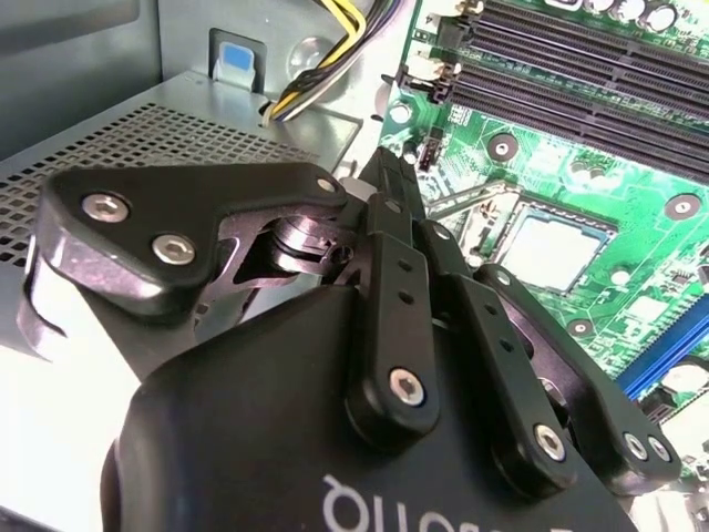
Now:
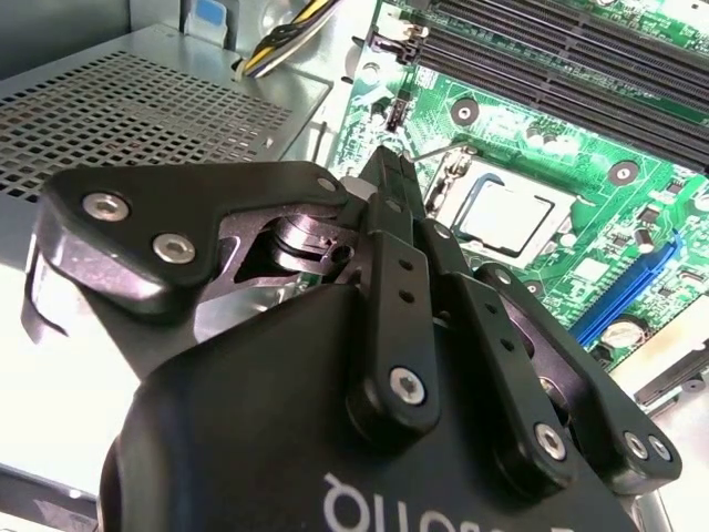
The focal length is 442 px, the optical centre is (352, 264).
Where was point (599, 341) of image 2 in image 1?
[660, 384]
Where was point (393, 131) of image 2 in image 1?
[426, 170]
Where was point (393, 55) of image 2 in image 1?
[424, 94]
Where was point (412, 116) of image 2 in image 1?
[446, 154]
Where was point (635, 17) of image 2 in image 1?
[692, 41]
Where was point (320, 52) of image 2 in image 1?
[349, 91]
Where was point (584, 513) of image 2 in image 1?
on the gripper
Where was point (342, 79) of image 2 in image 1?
[372, 117]
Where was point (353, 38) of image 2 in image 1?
[383, 76]
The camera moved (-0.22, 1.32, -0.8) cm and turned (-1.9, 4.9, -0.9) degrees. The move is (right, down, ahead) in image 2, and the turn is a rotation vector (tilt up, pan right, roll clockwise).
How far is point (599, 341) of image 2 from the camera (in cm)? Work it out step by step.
In image 1: (660, 384)
Lens distortion: small
Without the rotation = (660, 384) rotated by (1.9, -4.9, 0.9) degrees = (603, 367)
Disparity in y = 367 - 341 = 26 px
Pixels from centre = 367 - 264 = 103 px
Depth = (focal length · move down - pixels from centre · move ahead) / disparity = (442 · 1.32 - 103 · (-0.8)) / 26 = (583.44 - (-82.4)) / 26 = 665.84 / 26 = 25.6 cm
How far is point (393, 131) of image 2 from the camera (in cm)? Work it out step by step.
In image 1: (426, 170)
Lens distortion: small
Without the rotation = (426, 170) rotated by (1.9, -4.9, 0.9) degrees = (390, 157)
Disparity in y = 157 - 131 = 26 px
Pixels from centre = 157 - 264 = -107 px
Depth = (focal length · move down - pixels from centre · move ahead) / disparity = (442 · 1.32 - (-107) · (-0.8)) / 26 = (583.44 - 85.6) / 26 = 497.84 / 26 = 19.1 cm
